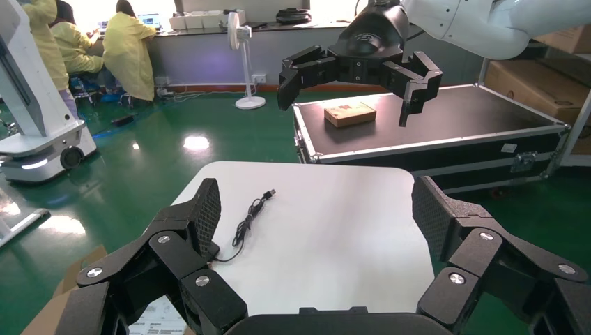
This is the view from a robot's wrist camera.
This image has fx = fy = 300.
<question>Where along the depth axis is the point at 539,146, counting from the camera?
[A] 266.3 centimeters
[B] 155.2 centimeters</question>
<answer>B</answer>
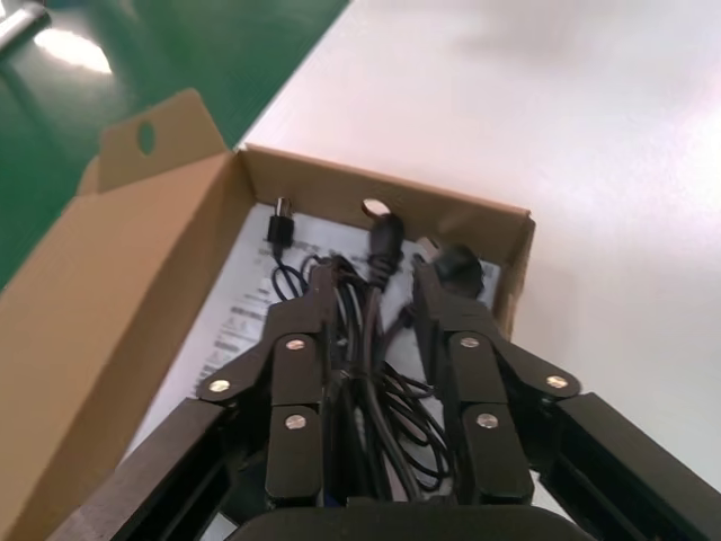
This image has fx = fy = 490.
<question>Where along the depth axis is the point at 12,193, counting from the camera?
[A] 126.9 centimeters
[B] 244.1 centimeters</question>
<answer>A</answer>
